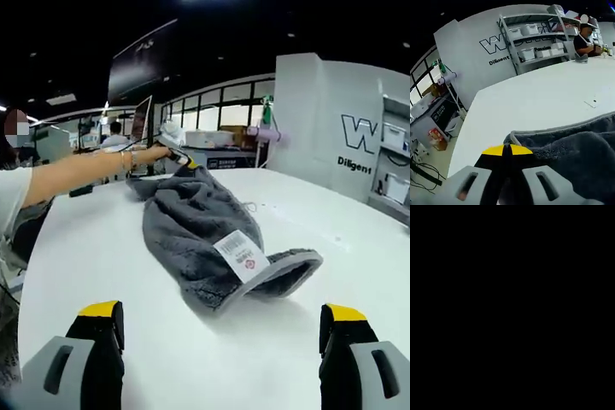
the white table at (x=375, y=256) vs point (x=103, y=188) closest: the white table at (x=375, y=256)
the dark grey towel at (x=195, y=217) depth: 0.29 m
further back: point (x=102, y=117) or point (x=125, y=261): point (x=102, y=117)
